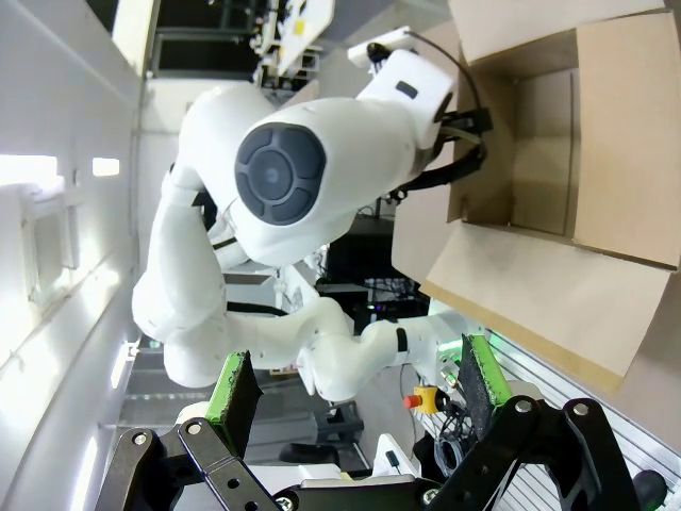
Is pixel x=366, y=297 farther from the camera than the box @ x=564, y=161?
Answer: Yes
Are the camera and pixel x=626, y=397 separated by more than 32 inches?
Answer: No
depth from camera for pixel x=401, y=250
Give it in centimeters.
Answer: 96.8 centimeters
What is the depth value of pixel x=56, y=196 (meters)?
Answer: 2.554 meters
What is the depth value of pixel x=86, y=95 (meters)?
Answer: 2.959 meters
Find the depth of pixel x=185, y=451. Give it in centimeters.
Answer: 9.5 centimeters
